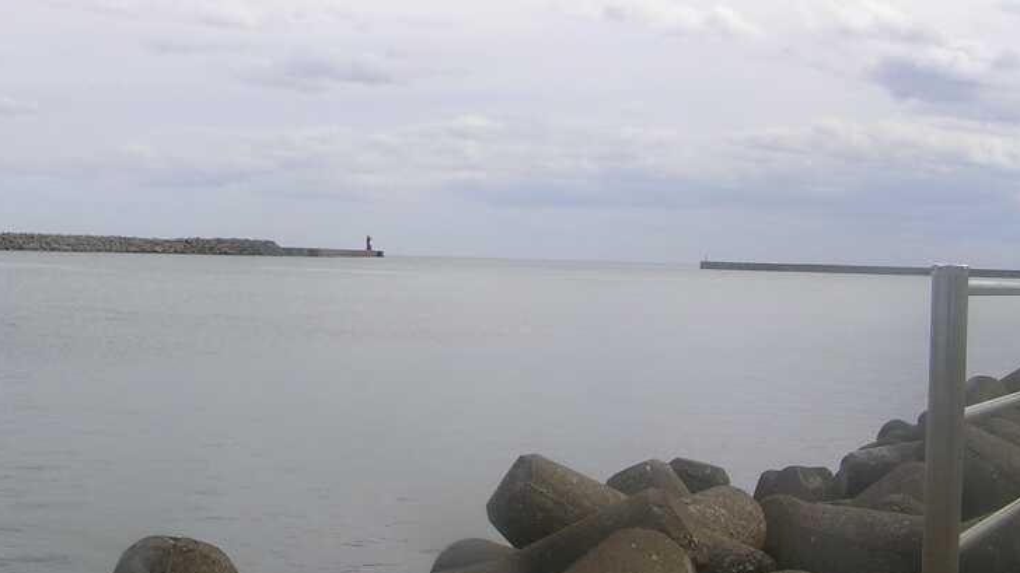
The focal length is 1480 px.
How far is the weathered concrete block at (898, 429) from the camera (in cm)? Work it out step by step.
Endpoints: (875, 435), (923, 432)
Actual span ≈ 42.1 cm
Span in pixels = √((923 − 875)² + (435 − 432)²) = 48 px
Depth = focal length × actual span ÷ span in pixels = 1480 × 42.1 ÷ 48 = 1298.1 cm
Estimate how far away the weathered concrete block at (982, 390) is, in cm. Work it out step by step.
Endpoints: (964, 398), (1004, 385)
Actual span ≈ 35.4 cm
Span in pixels = √((1004 − 964)² + (398 − 385)²) = 42 px
Depth = focal length × actual span ÷ span in pixels = 1480 × 35.4 ÷ 42 = 1247.4 cm
